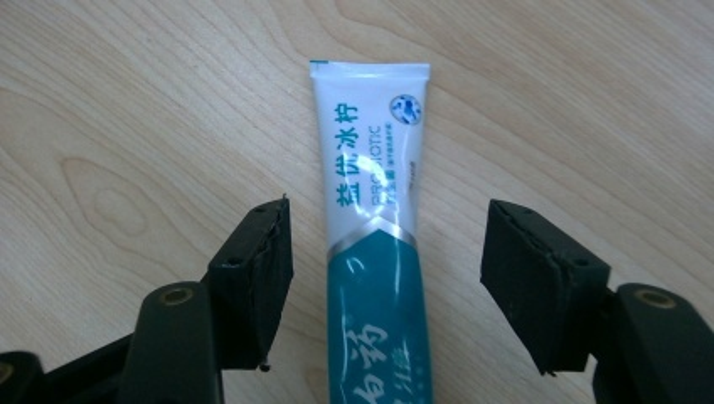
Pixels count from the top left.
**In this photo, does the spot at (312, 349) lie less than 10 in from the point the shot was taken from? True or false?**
True

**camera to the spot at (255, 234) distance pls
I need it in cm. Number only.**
8.0

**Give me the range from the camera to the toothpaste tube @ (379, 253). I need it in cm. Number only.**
11.8

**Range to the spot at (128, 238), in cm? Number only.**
13.9

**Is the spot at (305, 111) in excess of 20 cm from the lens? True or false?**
False

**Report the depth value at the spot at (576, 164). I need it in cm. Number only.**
14.4

